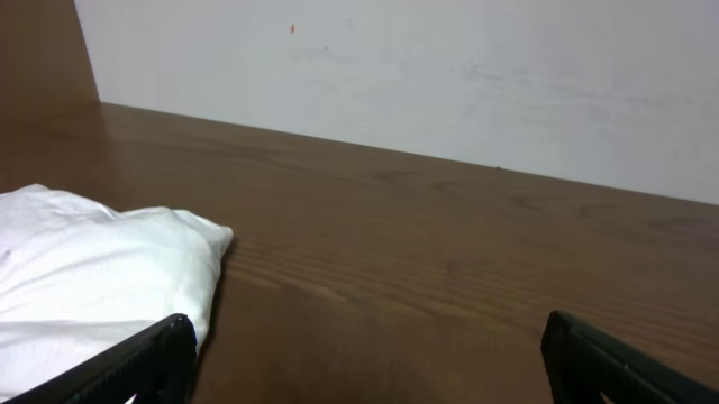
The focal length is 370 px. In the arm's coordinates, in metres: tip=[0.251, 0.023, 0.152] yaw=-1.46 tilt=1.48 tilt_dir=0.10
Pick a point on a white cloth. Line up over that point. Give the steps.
White cloth: at (106, 269)
Spot straight below the gripper: below the image
Gap right in the image ≈ -0.161 m
Gap up in the image ≈ 0.125 m
Image right, in the arm's axes = (cos(yaw), sin(yaw)) = (cos(-1.46), sin(-1.46)) = (0.111, -0.994)
Image up, in the arm's axes = (-sin(yaw), cos(yaw)) = (0.994, 0.111)
Move = gap right * image right + gap up * image up = -0.161 * (0.111, -0.994) + 0.125 * (0.994, 0.111) = (0.106, 0.174) m
Goal = tip + move = (0.251, 0.023) + (0.106, 0.174) = (0.357, 0.197) m
Distance to move = sqrt(0.106^2 + 0.174^2) = 0.204 m
Lined up already (within 0.02 m)? 0.204 >= 0.02, so no
